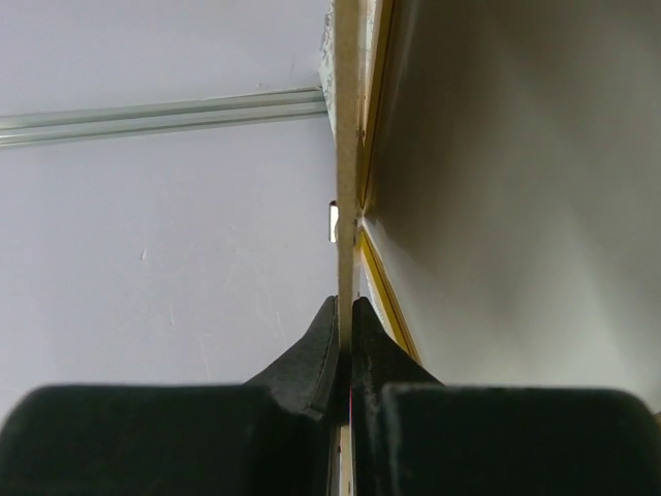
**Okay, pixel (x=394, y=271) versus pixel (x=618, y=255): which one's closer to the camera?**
pixel (x=618, y=255)

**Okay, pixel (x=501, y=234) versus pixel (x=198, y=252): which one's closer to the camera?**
pixel (x=501, y=234)

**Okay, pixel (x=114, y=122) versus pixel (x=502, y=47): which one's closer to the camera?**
pixel (x=502, y=47)

